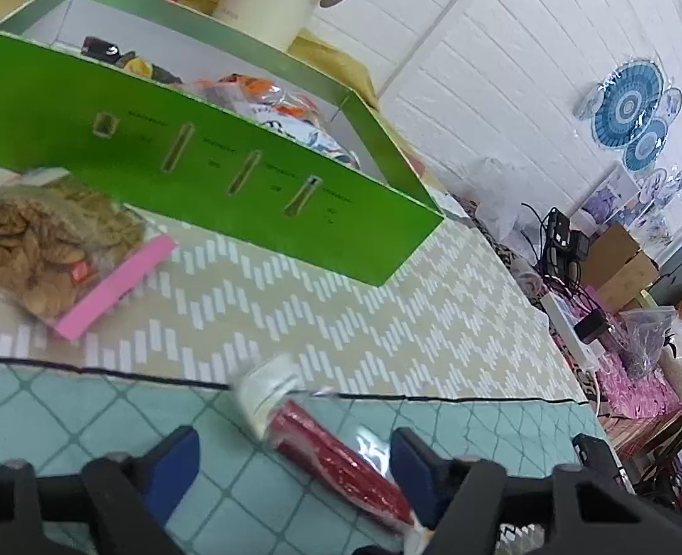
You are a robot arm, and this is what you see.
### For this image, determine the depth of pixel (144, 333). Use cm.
Approximately 17.7 centimeters

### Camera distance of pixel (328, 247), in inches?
Approximately 11.2 inches

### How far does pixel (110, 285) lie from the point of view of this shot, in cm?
Approximately 15.7 centimeters

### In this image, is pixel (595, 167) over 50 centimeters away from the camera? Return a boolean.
True

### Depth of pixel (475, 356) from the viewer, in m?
Approximately 0.347 meters

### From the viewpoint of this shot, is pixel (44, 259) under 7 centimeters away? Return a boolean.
False

